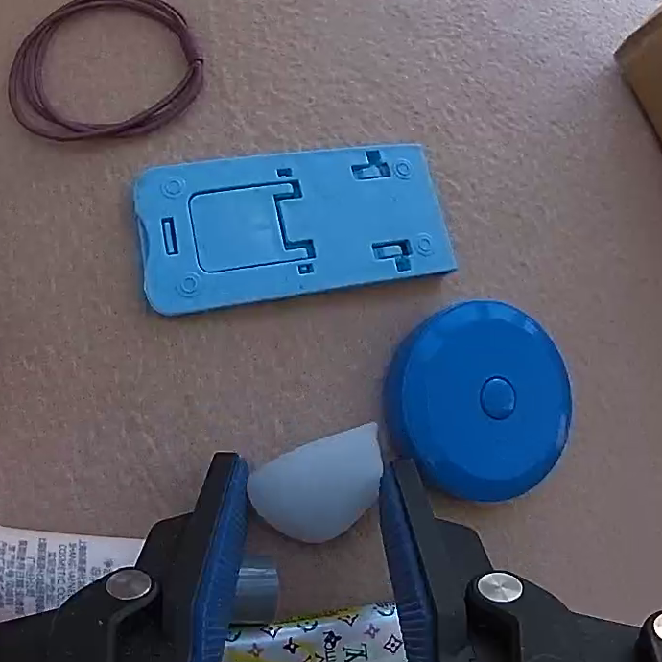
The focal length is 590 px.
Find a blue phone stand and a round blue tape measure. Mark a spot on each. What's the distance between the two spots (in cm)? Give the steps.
Blue phone stand: pixel (291, 229), depth ≈ 13.9 cm
Round blue tape measure: pixel (479, 401), depth ≈ 13.4 cm
Offset across the image ≈ 6.0 cm
Depth offset = 13.9 - 13.4 = 0.5 cm
Straight-line distance = √(offset across the image² + depth offset²) = √(6.0² + 0.5²) = 6.0 cm
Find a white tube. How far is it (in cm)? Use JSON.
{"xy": [23, 565], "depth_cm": 10.0}
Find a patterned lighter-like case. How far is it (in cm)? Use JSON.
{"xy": [310, 661], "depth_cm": 10.6}
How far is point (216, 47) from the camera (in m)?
0.152
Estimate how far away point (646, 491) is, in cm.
15.9
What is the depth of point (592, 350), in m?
0.164
